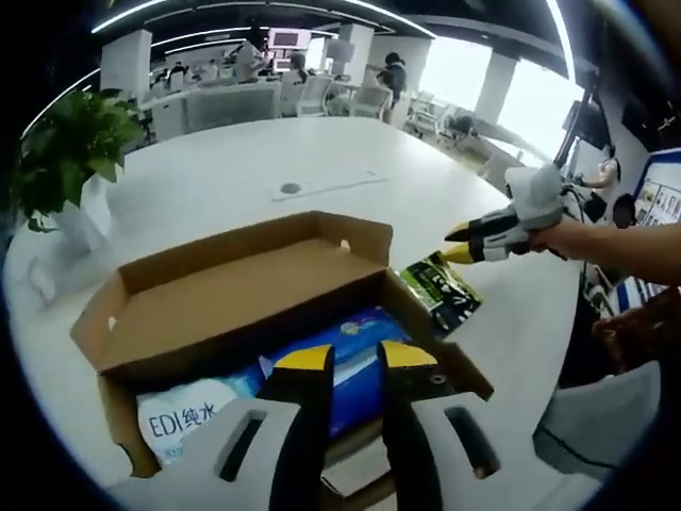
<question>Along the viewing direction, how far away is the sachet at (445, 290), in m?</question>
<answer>That's 0.308 m.</answer>
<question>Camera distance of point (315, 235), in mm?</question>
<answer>Approximately 322 mm.</answer>
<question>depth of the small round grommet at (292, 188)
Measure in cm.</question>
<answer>43.3 cm, roughly.</answer>
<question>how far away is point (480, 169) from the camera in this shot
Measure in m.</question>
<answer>Estimated at 2.072 m.</answer>
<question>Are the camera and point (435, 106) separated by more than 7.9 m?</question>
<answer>no</answer>
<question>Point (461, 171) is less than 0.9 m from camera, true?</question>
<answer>yes</answer>
